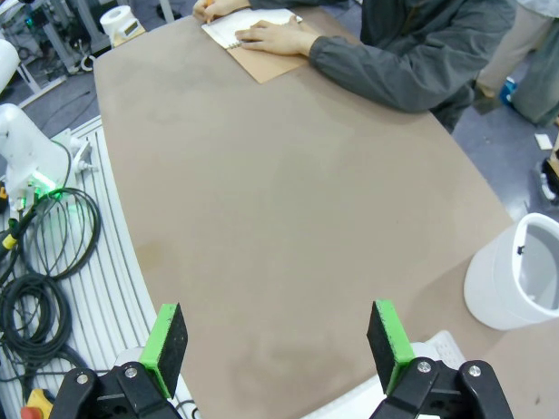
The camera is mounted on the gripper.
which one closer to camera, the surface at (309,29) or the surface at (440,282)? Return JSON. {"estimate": "surface at (440,282)"}
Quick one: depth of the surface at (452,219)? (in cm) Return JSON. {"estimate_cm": 48.9}
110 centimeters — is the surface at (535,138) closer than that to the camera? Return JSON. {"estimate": false}
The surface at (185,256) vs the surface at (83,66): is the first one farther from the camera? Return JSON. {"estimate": false}
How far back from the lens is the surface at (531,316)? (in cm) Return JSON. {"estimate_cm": 30.6}
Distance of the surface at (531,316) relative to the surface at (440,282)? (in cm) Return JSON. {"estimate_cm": 15.8}
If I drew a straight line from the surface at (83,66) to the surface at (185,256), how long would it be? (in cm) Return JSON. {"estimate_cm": 220.6}
